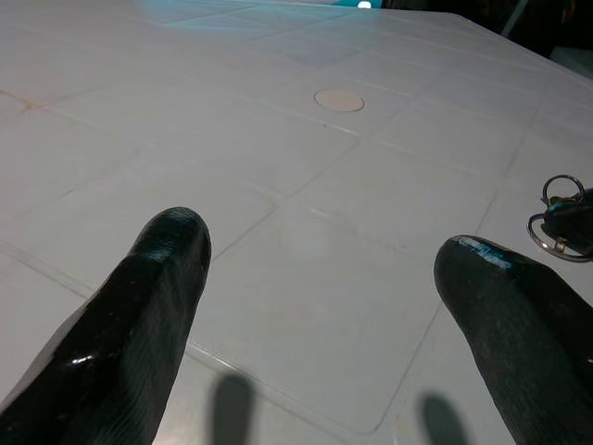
What is the distance between the camera and pixel [366, 53]?
(a) 158.3 centimeters
(b) 46.1 centimeters
(c) 85.4 centimeters
(b)
How much farther off is pixel [262, 25] than pixel [395, 150]?
(a) 10.4 centimeters
(b) 20.4 centimeters
(c) 5.3 centimeters
(d) 2.7 centimeters
(b)
Looking at this photo, is pixel [309, 212] or pixel [374, 417] farther from where the picture was taken?
(a) pixel [309, 212]
(b) pixel [374, 417]
(a)
camera to pixel [271, 23] longer than camera to pixel [578, 204]?
(a) Yes
(b) No
(a)
How distant is pixel [578, 204] from pixel [309, 212]?
(a) 1.6 centimeters
(b) 7.4 centimeters
(c) 16.2 centimeters
(d) 3.4 centimeters
(c)
